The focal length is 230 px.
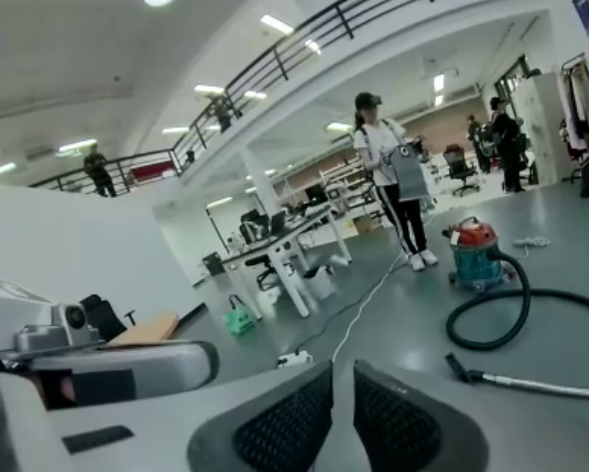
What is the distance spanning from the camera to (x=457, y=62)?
11.607 feet

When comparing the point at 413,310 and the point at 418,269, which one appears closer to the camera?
the point at 413,310

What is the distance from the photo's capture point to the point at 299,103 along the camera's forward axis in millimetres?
3516

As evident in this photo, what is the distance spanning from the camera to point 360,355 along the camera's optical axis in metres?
1.232

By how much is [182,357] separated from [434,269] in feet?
6.687

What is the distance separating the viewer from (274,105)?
146.19 inches

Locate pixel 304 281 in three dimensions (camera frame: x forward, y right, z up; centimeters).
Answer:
(223.3, 9.0, -44.8)

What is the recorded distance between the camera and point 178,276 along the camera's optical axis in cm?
378.2

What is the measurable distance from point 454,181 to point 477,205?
9.248 feet

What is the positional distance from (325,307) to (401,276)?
751 millimetres

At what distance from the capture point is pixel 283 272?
1953 millimetres

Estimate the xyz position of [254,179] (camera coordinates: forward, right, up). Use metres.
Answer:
(4.589, -0.814, 1.111)

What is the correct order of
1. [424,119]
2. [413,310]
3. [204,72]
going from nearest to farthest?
[413,310] < [204,72] < [424,119]

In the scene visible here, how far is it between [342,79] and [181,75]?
3.299 meters

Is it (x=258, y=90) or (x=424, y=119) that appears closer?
(x=258, y=90)

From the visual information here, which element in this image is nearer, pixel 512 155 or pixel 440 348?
pixel 440 348

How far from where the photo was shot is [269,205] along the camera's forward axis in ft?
14.997

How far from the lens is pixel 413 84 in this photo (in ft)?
13.255

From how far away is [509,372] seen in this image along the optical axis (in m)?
0.603

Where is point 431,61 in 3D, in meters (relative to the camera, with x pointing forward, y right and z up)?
(3.368, 2.473, 3.516)

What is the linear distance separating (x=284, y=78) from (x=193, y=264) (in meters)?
5.365

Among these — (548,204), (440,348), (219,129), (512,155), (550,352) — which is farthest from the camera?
(219,129)

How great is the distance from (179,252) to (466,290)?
679.2 cm
